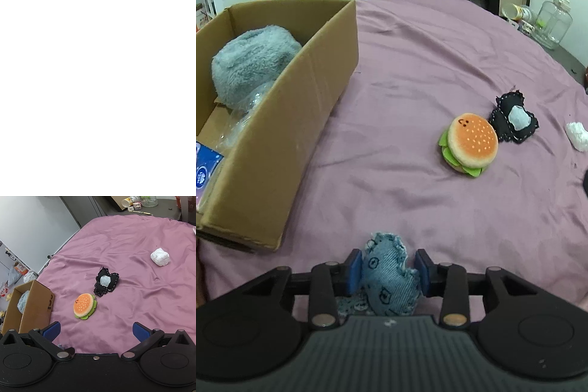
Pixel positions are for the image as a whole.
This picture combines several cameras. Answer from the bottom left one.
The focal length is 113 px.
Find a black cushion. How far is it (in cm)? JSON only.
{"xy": [106, 282], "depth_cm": 25.8}
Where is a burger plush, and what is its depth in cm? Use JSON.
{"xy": [85, 306], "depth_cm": 24.8}
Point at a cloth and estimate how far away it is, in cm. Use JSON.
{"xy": [146, 301], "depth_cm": 21.1}
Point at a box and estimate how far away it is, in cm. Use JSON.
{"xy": [36, 304], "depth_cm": 27.6}
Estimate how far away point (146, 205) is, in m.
0.482
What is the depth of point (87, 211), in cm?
110.1
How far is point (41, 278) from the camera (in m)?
0.437
